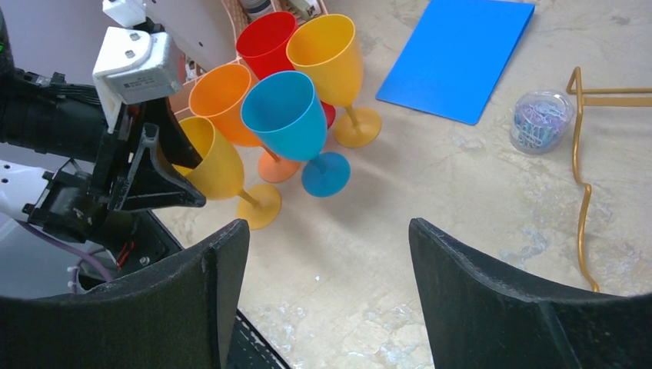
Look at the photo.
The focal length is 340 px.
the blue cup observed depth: 404mm.
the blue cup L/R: Left.
